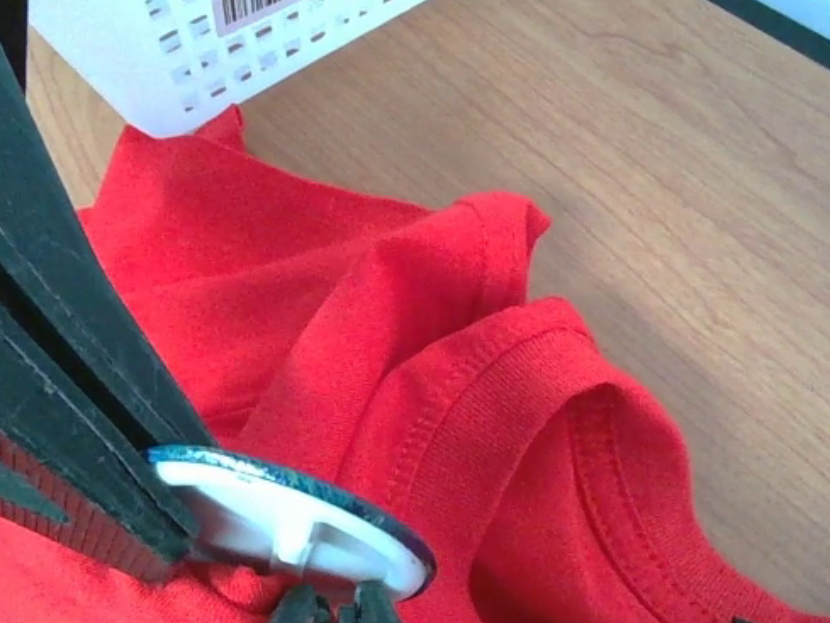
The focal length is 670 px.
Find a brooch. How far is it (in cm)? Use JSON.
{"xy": [280, 510], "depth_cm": 8.7}
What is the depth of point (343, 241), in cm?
21.5
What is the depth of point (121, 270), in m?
0.22
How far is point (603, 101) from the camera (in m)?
0.23
